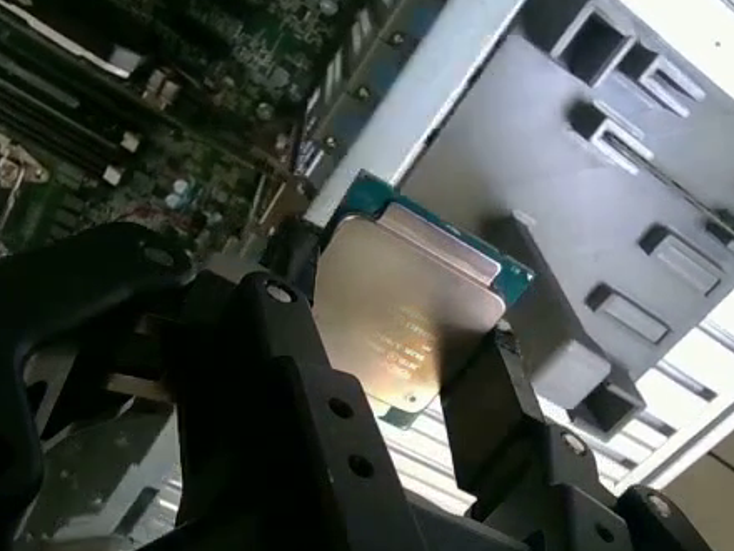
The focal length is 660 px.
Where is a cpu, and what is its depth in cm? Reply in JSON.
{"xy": [399, 304], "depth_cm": 14.3}
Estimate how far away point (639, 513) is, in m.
0.110
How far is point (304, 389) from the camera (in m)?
0.086
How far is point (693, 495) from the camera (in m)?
1.720
